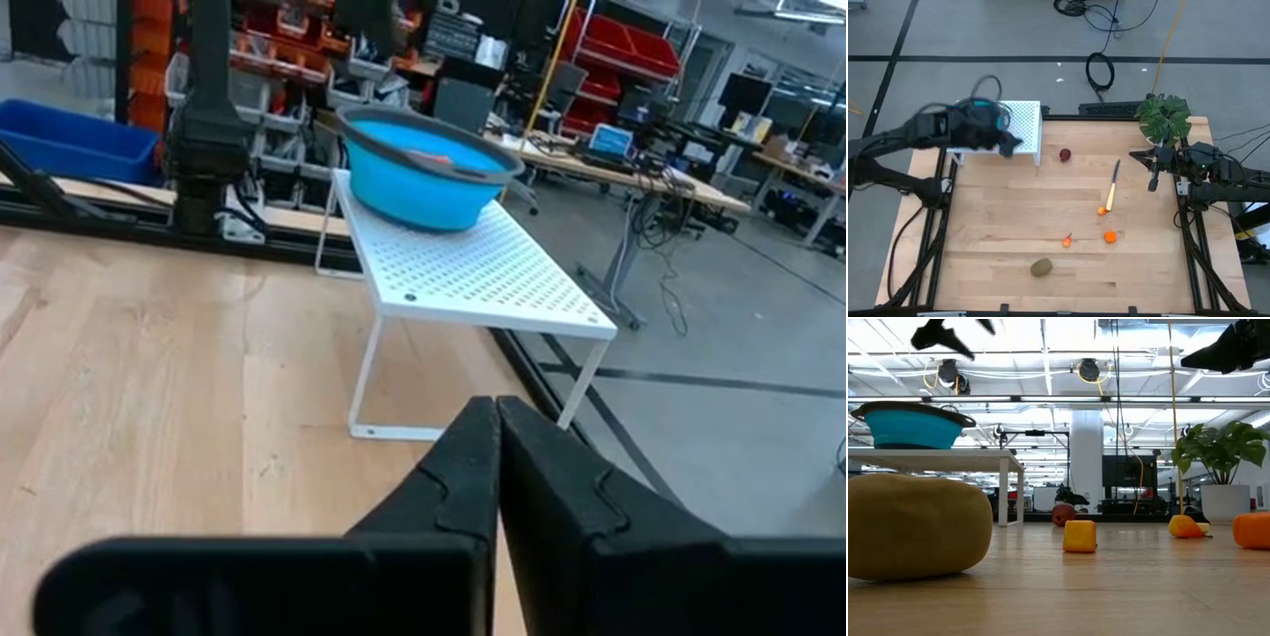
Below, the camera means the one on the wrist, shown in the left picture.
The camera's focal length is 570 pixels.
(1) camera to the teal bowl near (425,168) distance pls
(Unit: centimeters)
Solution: 50.0 cm
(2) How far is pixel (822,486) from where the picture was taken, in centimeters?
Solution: 219.6 cm
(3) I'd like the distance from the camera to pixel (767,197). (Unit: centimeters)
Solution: 587.5 cm
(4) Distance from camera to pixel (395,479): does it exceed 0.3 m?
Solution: Yep
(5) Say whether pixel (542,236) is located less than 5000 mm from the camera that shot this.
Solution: Yep
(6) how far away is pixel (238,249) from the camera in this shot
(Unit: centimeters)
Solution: 71.9 cm
